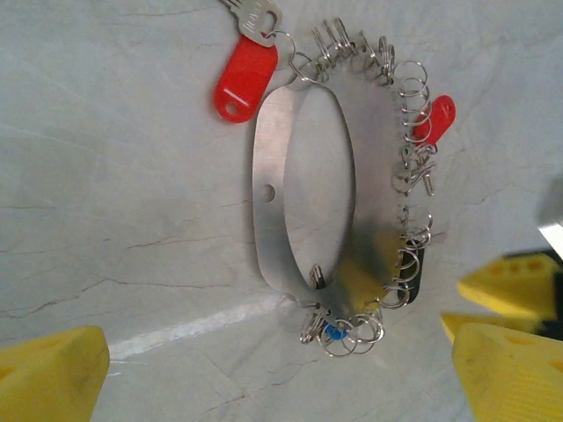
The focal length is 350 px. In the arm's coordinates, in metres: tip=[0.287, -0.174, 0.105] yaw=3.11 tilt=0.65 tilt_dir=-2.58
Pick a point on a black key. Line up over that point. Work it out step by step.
Black key: at (413, 272)
Going straight down, the gripper lands at: (182, 269)
Offset right in the picture: about 0.165 m
Offset up in the picture: about -0.027 m
Picture right, in the arm's axes = (cos(yaw), sin(yaw)) = (cos(3.11), sin(3.11)) = (-1.000, 0.032)
Picture up, in the arm's axes = (-sin(yaw), cos(yaw)) = (-0.032, -1.000)
Move = offset right * picture right + offset up * picture up = 0.165 * (-1.000, 0.032) + (-0.027) * (-0.032, -1.000) = (-0.164, 0.032) m
Target = tip + move = (0.287, -0.174) + (-0.164, 0.032) = (0.123, -0.142) m
Length of the move = sqrt((-0.164)^2 + 0.032^2) = 0.167 m
Lined up to begin with (within 0.02 m)? 0.167 >= 0.02, so no
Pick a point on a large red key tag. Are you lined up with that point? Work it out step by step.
Large red key tag: at (246, 75)
Going straight down, the gripper lands at: (182, 269)
Offset right in the picture: about 0.032 m
Offset up in the picture: about 0.092 m
Picture right, in the arm's axes = (cos(yaw), sin(yaw)) = (cos(3.11), sin(3.11)) = (-1.000, 0.032)
Picture up, in the arm's axes = (-sin(yaw), cos(yaw)) = (-0.032, -1.000)
Move = offset right * picture right + offset up * picture up = 0.032 * (-1.000, 0.032) + 0.092 * (-0.032, -1.000) = (-0.035, -0.091) m
Target = tip + move = (0.287, -0.174) + (-0.035, -0.091) = (0.252, -0.265) m
Length of the move = sqrt((-0.035)^2 + (-0.091)^2) = 0.097 m
Lined up (within 0.02 m)? 0.097 >= 0.02, so no
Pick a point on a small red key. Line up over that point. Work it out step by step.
Small red key: at (435, 119)
Going straight down, the gripper lands at: (182, 269)
Offset right in the picture: about 0.180 m
Offset up in the picture: about 0.083 m
Picture right, in the arm's axes = (cos(yaw), sin(yaw)) = (cos(3.11), sin(3.11)) = (-1.000, 0.032)
Picture up, in the arm's axes = (-sin(yaw), cos(yaw)) = (-0.032, -1.000)
Move = offset right * picture right + offset up * picture up = 0.180 * (-1.000, 0.032) + 0.083 * (-0.032, -1.000) = (-0.183, -0.077) m
Target = tip + move = (0.287, -0.174) + (-0.183, -0.077) = (0.104, -0.251) m
Length of the move = sqrt((-0.183)^2 + (-0.077)^2) = 0.199 m
Lined up to begin with (within 0.02 m)? 0.199 >= 0.02, so no
